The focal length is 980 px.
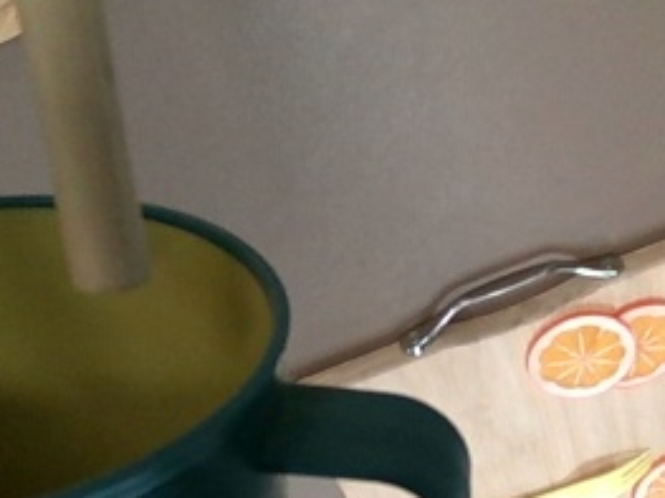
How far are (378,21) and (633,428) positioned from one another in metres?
0.29

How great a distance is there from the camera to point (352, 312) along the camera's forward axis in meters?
0.48

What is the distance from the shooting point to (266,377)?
0.412ft

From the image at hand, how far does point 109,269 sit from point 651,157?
381 mm

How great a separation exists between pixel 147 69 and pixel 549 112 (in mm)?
169

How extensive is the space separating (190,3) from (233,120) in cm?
5.0

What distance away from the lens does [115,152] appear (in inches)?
4.77

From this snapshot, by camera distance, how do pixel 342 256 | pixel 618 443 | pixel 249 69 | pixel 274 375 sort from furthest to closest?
1. pixel 618 443
2. pixel 342 256
3. pixel 249 69
4. pixel 274 375

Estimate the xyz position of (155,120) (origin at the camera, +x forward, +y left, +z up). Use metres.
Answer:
(0.401, 0.067, 0.049)

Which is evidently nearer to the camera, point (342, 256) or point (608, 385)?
point (342, 256)

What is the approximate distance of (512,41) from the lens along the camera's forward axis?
40.8 centimetres

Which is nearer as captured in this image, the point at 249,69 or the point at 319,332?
the point at 249,69

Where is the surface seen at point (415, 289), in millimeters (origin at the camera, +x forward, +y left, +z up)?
(476, -41, -20)

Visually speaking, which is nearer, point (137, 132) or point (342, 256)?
point (137, 132)

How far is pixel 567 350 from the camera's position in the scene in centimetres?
49.1

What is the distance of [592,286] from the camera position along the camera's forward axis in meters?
0.48

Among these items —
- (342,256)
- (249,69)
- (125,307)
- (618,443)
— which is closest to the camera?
(125,307)

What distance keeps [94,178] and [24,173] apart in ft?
0.98

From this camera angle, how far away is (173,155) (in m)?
0.41

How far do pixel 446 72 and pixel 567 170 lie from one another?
0.271 ft

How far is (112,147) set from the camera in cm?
12.1

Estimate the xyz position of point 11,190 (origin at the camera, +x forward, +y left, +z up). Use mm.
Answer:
(409, 123, 22)

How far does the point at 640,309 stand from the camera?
48.7cm
